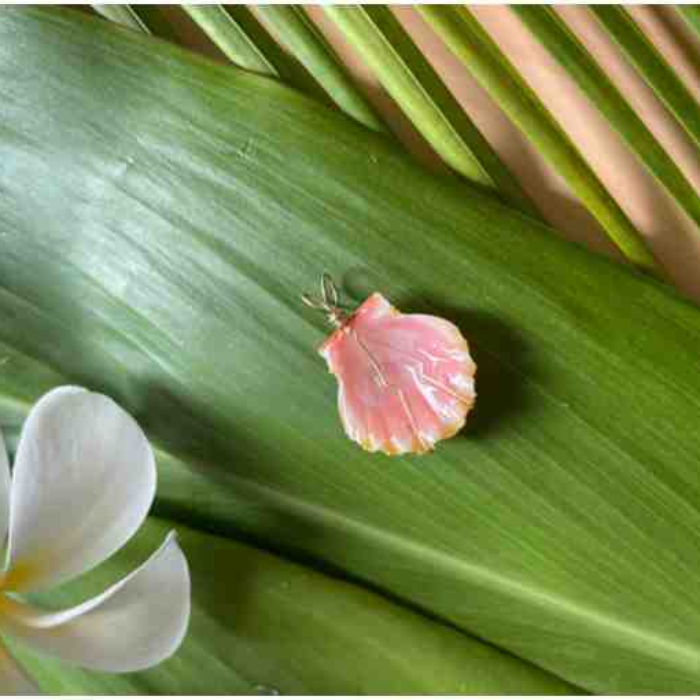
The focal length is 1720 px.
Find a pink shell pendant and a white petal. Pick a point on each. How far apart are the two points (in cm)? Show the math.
Pink shell pendant: pixel (395, 374), depth: about 30.2 cm
White petal: pixel (76, 487), depth: about 29.4 cm
Difference in the image plane: about 5.9 cm
Depth difference = 30.2 - 29.4 = 0.8 cm
Distance = sqrt(difference in the image plane^2 + depth difference^2) = sqrt(5.9^2 + 0.8^2) = 6.0 cm
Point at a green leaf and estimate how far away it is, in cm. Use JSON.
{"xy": [535, 124], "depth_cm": 31.2}
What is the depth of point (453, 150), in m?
0.311
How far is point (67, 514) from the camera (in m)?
0.295
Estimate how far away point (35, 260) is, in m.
0.311
